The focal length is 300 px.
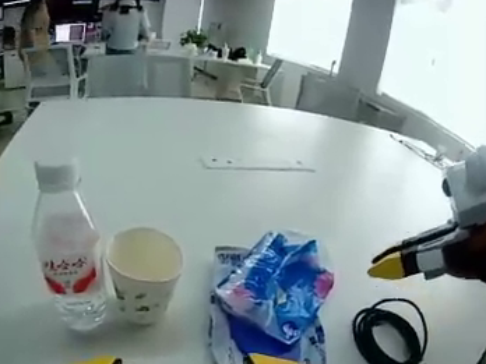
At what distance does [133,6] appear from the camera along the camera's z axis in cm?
227.4

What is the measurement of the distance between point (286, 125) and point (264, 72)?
108.85 inches

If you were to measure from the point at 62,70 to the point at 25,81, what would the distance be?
0.35 metres

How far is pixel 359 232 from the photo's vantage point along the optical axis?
52.2cm

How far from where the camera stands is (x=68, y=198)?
176 millimetres

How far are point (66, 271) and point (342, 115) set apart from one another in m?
2.39

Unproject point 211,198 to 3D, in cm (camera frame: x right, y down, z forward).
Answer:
(-5.3, 2.8, 50.0)

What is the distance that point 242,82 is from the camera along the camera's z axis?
3.37m

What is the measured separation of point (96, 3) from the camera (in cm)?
259.7

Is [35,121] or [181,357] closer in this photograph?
[181,357]

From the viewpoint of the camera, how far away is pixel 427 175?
107.9 cm

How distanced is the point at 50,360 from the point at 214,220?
305 millimetres

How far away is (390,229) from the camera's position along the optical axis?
0.57m

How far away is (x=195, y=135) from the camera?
0.76 metres

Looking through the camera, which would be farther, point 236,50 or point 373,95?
point 236,50

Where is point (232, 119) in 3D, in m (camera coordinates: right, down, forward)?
(-0.030, -0.210, 0.972)

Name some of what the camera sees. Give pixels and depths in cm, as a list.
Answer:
- white table (189,191): 50.6 cm

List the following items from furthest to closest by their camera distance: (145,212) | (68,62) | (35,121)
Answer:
1. (68,62)
2. (35,121)
3. (145,212)
